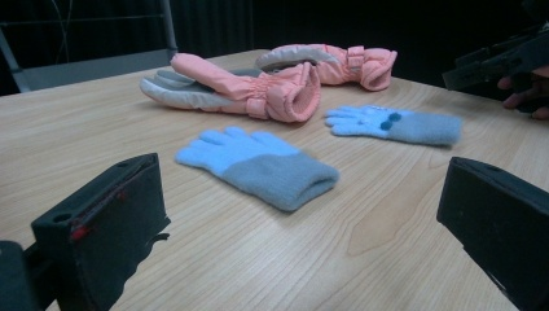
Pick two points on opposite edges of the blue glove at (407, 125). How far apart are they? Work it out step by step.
Actual size ≈ 12.8 cm
Edge pixels: (327, 117), (459, 131)
Size in pixels = √((459 - 327)² + (131 - 117)²) = 133 px
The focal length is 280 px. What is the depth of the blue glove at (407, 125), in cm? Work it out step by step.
Depth = focal length × actual size / size in pixels = 280 × 12.8 / 133 = 26.9 cm
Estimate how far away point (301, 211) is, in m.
0.192
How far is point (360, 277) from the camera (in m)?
0.149
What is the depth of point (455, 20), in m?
0.486
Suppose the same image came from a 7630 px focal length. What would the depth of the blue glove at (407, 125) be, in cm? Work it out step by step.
Depth = focal length × actual size / size in pixels = 7630 × 12.8 / 133 = 734.3 cm
